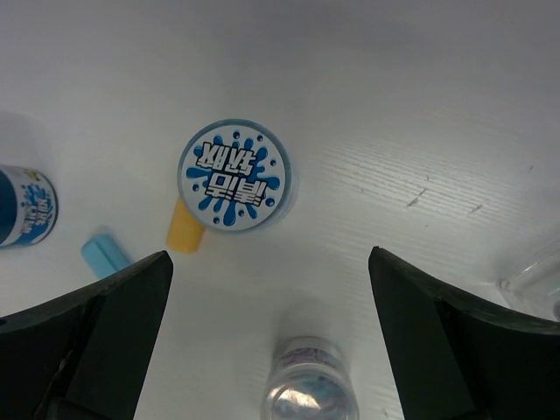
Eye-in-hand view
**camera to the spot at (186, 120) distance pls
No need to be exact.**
0.26 m.

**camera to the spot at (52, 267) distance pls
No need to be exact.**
0.27 m.

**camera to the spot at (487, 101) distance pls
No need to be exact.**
0.24 m.

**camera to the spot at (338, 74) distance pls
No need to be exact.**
0.25 m.

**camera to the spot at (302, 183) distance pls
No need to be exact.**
0.26 m.

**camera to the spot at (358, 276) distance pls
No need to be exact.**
0.25 m.

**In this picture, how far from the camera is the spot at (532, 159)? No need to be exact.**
0.24 m.

